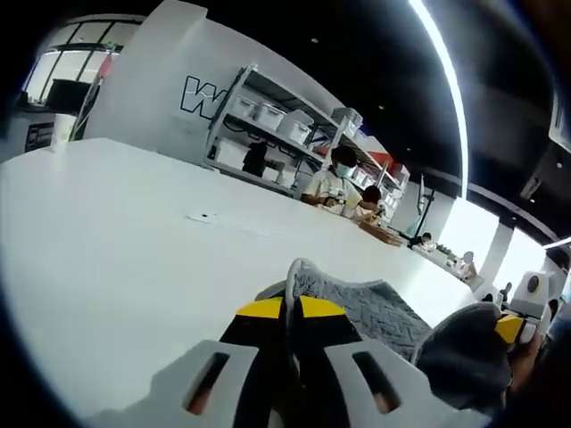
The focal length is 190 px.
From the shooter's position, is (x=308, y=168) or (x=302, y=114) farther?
(x=308, y=168)

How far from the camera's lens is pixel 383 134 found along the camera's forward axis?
3.536m

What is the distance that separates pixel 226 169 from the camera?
1.882 meters

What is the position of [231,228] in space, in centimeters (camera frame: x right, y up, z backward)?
(-9.4, -2.5, -30.0)

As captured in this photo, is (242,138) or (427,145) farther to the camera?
(427,145)

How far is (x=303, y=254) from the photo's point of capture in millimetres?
329

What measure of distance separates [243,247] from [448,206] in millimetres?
6256

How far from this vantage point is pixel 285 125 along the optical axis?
2080 millimetres

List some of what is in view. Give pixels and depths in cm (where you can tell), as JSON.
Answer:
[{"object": "white table", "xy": [125, 259]}, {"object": "grey textured towel", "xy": [384, 312], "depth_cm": 18.2}]

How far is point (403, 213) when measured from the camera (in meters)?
5.205

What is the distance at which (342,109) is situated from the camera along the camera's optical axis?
2.589m

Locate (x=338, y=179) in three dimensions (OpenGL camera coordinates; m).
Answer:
(0.467, 0.316, -1.713)

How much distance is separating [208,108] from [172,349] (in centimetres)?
259.5

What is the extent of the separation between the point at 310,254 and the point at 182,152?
1.595 m

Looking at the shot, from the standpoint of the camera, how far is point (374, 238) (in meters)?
1.039

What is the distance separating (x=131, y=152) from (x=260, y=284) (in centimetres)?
62.4

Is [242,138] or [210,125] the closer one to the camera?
[210,125]

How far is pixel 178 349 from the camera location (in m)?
0.077
